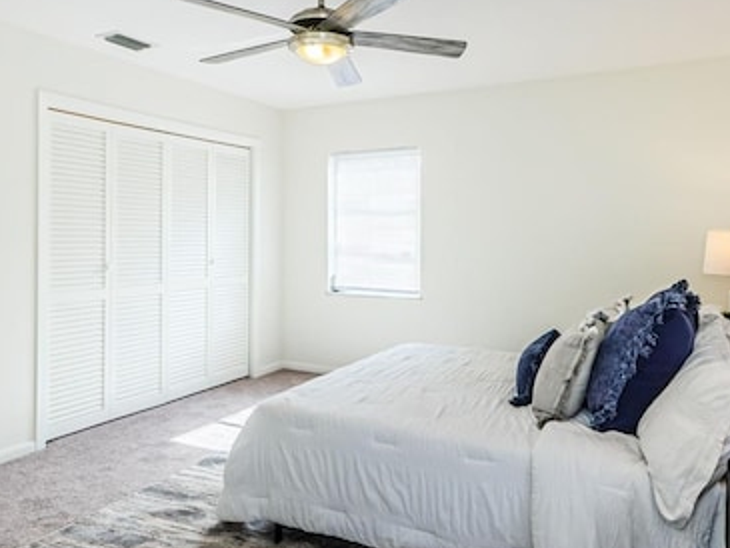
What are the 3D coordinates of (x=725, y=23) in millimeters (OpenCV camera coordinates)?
(2099, -1464, 3111)

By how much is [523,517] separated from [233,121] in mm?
4136

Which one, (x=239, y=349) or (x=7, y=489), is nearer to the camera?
(x=7, y=489)

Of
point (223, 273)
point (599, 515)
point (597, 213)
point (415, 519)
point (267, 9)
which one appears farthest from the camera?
point (223, 273)

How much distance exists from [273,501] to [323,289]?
3146 mm

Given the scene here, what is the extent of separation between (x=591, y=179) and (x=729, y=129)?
3.11 ft

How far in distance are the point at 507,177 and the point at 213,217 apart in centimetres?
252

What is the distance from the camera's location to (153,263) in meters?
4.41

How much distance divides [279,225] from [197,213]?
102 cm

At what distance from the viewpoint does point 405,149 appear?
16.2 ft

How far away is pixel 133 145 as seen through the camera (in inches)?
164

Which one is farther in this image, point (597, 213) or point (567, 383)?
point (597, 213)

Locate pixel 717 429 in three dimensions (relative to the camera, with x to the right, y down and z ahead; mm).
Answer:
(1068, 467, 1653)

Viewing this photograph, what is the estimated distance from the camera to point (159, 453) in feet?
11.6

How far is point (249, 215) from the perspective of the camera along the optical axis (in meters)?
5.30

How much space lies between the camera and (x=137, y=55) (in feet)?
12.9

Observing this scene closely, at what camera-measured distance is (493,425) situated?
2150 mm

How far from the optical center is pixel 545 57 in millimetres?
3769

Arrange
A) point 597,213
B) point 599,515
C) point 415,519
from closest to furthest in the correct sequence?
point 599,515
point 415,519
point 597,213

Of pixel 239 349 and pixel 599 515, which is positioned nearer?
pixel 599 515

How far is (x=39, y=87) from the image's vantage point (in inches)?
140

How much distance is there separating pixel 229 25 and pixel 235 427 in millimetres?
2625

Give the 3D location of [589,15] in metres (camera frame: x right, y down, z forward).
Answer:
(1.26, -1.46, 3.05)
